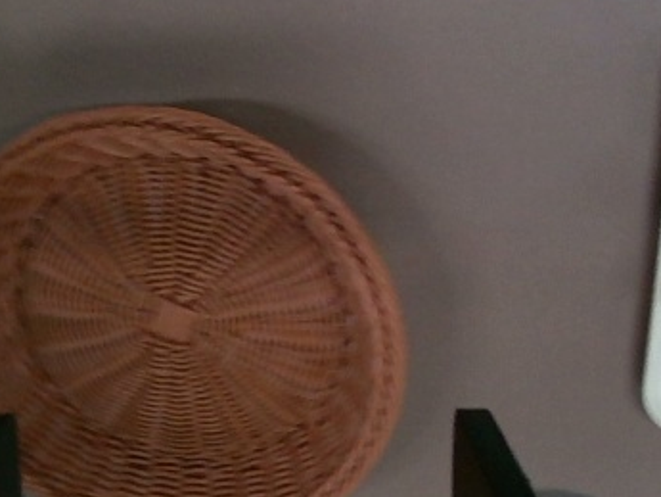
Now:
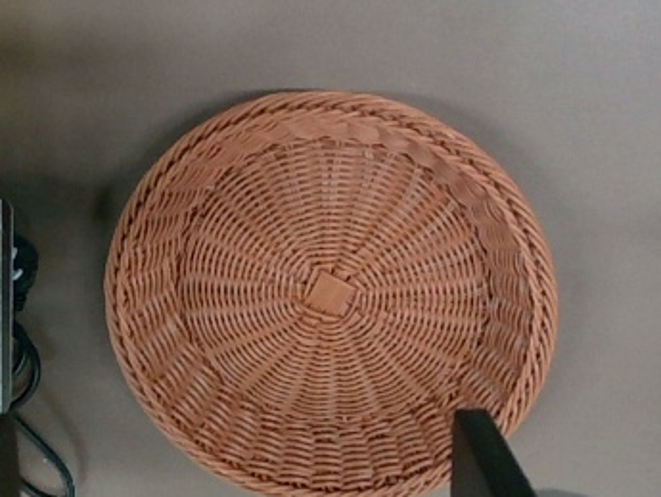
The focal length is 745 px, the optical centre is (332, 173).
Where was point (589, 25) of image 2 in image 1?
[417, 7]
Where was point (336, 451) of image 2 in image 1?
[205, 487]
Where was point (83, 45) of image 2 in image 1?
out of view
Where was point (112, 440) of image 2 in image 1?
out of view
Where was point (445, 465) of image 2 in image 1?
out of view
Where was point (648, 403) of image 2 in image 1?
[541, 417]
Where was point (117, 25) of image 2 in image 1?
out of view
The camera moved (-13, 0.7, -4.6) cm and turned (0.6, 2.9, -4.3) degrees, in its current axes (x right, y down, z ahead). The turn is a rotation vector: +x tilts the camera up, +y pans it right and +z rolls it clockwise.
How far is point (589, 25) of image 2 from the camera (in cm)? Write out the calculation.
Same point in image 1: (417, 7)
Lens distortion: small
Corrected for the turn = (417, 7) rotated by (-0.6, -2.9, 4.3) degrees = (391, 21)
Parallax in x = 391 − 589 = -198 px
Pixels from centre = 391 − 332 = 59 px
Depth = (focal length × move right − pixels from centre × move ahead) ÷ parallax = (745 × (-13) − 59 × (-4.6)) ÷ (-198) = (-9685 − (-271.4)) ÷ (-198) = -9413.6 ÷ (-198) = 47.5 cm
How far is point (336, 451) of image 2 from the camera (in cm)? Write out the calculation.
Same point in image 1: (205, 487)
Lens distortion: small
Corrected for the turn = (205, 487) rotated by (-0.6, -2.9, 4.3) degrees = (141, 488)
Parallax in x = 141 − 336 = -195 px
Pixels from centre = 141 − 332 = -191 px
Depth = (focal length × move right − pixels from centre × move ahead) ÷ parallax = (745 × (-13) − (-191) × (-4.6)) ÷ (-195) = (-9685 − 878.6) ÷ (-195) = -10563.6 ÷ (-195) = 54.2 cm
